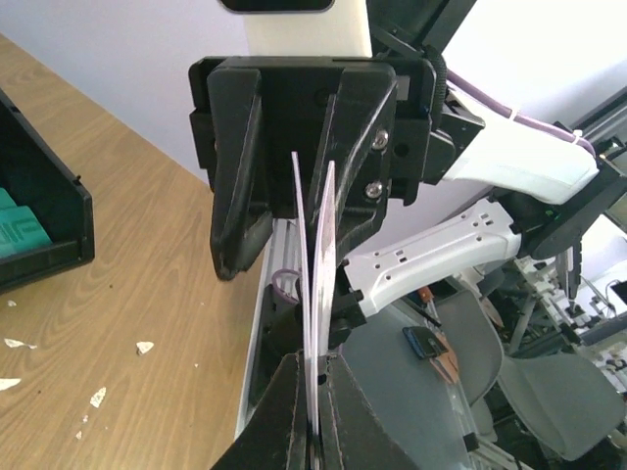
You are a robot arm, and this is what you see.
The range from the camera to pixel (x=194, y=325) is 0.451 meters.
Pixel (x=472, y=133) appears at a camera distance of 0.265 meters.
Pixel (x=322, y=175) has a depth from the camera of 0.109 meters.
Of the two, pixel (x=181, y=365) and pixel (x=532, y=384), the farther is pixel (x=532, y=384).
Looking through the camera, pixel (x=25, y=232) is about 0.351 meters away.
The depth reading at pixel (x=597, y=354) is 3.136 meters.
